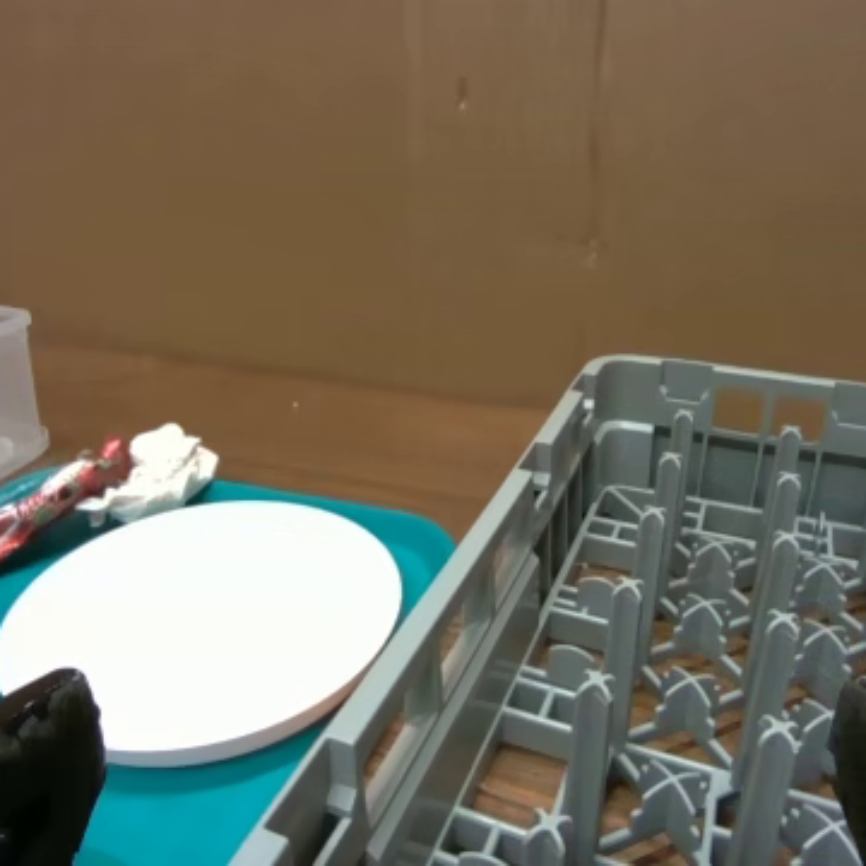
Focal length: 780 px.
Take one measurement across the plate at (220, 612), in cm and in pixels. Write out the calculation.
True span ≈ 18.2 cm
Edge pixels: (1, 689), (398, 580)
Span in the image = √((398 − 1)² + (689 − 580)²) = 412 px
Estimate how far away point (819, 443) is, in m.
0.443
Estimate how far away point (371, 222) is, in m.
0.651
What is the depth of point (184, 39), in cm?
64.6
